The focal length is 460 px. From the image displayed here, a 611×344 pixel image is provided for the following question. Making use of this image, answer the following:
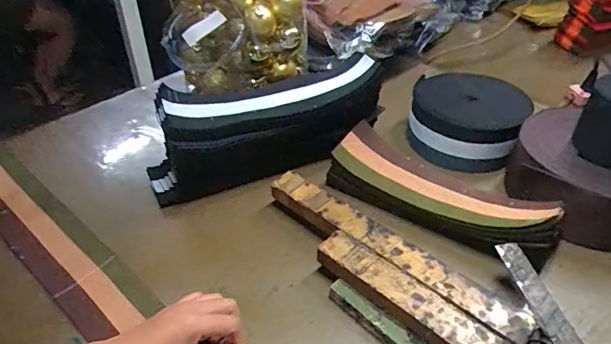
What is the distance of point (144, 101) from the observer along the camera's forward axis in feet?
2.723

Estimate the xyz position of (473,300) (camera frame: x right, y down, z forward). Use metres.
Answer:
(0.160, 0.122, 0.443)

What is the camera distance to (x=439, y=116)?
2.193ft

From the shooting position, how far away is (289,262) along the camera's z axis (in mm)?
534

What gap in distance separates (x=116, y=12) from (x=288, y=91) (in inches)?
57.55

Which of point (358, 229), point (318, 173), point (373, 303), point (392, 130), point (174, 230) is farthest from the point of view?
point (392, 130)

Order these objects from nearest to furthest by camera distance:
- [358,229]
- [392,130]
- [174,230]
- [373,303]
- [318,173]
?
[373,303], [358,229], [174,230], [318,173], [392,130]

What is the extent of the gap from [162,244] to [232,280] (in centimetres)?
11.2

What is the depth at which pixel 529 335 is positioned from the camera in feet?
1.367

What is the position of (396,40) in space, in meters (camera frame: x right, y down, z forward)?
(0.163, -0.235, 0.829)

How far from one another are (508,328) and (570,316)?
107 millimetres

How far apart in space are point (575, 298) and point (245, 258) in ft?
1.189

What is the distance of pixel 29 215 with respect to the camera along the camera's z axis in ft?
1.974

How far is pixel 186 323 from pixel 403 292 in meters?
0.206

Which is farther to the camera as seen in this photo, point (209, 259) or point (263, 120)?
point (263, 120)

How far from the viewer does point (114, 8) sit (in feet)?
5.856

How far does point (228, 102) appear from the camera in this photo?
0.611 metres

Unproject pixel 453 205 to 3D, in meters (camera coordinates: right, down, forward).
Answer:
(0.177, 0.041, 0.555)

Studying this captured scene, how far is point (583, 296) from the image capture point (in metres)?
0.499

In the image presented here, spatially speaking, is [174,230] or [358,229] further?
[174,230]

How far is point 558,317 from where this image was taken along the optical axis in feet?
1.400

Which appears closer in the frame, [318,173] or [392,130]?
[318,173]

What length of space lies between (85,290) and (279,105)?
1.065ft
